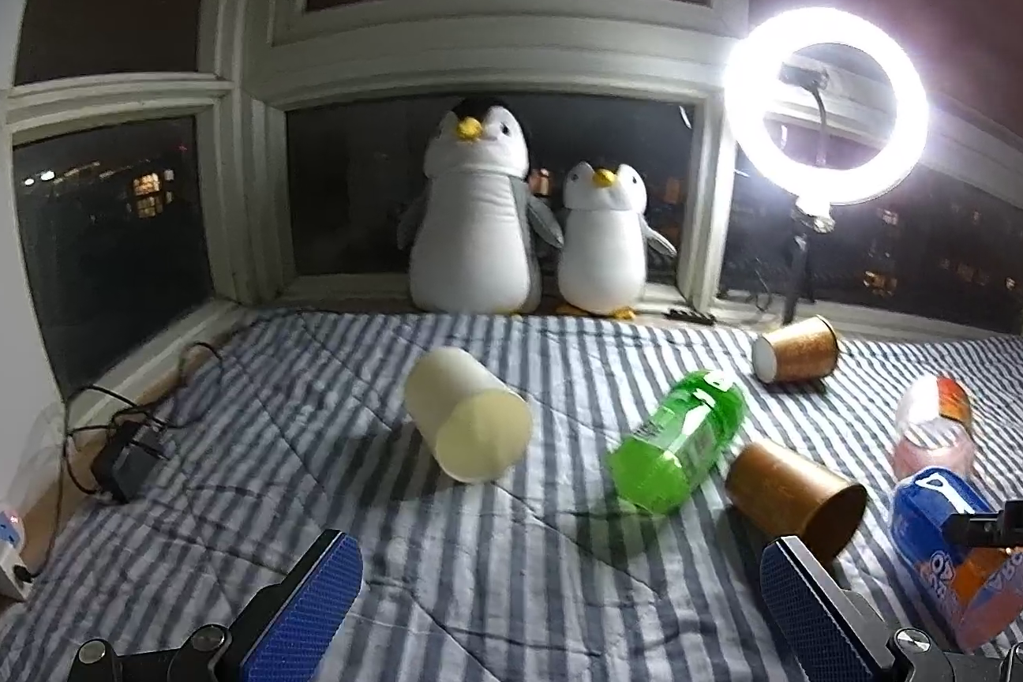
### Looking at this photo, which side of the gold cup at (781, 489) holds the white cup at (474, 425), right or left? Format: JSON
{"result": "left"}

### Is the white cup at (474, 425)'s center x pixel coordinate less than the green bottle at (676, 446)'s? Format: JSON
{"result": "yes"}

